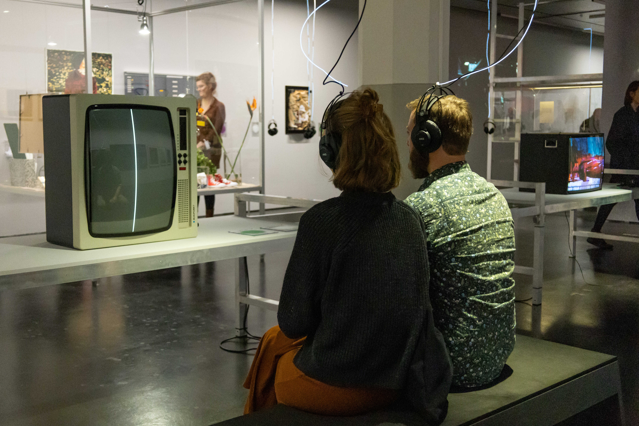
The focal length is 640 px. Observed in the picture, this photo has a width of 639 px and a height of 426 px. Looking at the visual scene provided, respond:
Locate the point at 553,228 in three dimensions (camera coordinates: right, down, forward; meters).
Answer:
(2.99, 0.20, 8.13)

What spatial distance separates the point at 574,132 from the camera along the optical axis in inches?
344

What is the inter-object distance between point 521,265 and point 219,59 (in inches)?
149

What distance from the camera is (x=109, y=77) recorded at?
6633 millimetres

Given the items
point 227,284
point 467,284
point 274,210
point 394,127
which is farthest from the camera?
point 274,210

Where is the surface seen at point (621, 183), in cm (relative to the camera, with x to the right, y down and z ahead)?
(286, -28, 604)

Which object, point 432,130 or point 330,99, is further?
point 330,99

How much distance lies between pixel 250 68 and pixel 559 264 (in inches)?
146

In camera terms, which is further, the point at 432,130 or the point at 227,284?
the point at 227,284

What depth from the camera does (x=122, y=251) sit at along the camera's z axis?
7.49ft

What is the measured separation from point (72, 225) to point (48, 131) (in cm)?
40

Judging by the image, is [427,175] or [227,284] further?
[227,284]

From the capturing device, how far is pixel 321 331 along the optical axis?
64.0 inches

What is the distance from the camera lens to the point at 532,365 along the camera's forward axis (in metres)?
2.17

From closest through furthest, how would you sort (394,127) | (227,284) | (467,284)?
(467,284) → (394,127) → (227,284)

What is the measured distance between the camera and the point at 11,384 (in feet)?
9.73

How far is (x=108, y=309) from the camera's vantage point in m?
4.27

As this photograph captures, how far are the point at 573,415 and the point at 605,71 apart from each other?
6721mm

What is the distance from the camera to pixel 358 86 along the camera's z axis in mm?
4039

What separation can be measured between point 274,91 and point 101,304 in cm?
526

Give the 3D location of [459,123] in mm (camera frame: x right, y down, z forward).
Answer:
(432, -277, 1965)

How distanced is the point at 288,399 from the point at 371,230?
531 millimetres

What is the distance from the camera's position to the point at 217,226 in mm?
2949
